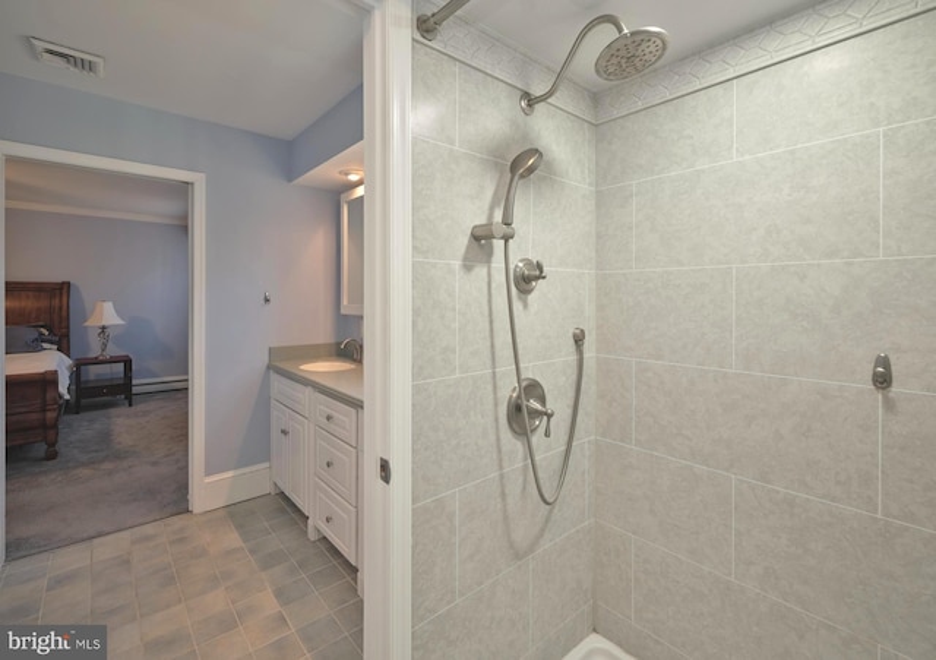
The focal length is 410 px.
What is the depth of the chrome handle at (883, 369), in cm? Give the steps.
Opposite edges: (882, 353), (882, 391)
Physical span ≈ 9.4 cm
Span in the image = 391 - 353 = 38 px
Distance from the camera = focal length × physical span / span in the image = 410 × 9.4 / 38 = 101.4 cm
